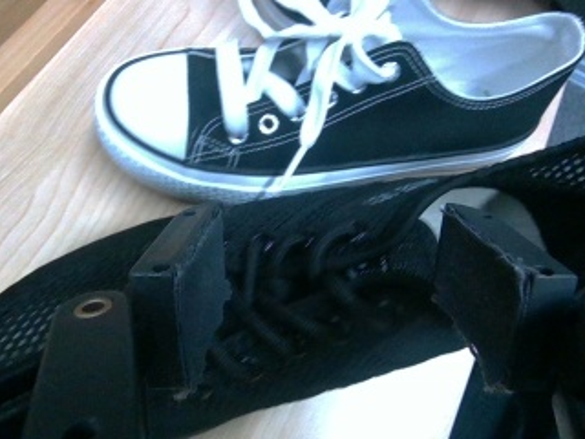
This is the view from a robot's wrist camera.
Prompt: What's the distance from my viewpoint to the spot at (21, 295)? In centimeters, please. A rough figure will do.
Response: 16 cm

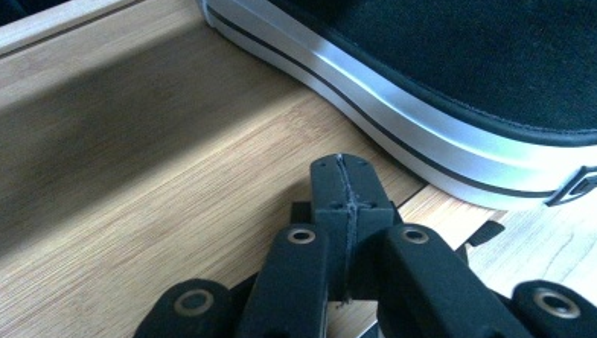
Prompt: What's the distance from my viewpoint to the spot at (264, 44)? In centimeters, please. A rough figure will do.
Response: 15 cm

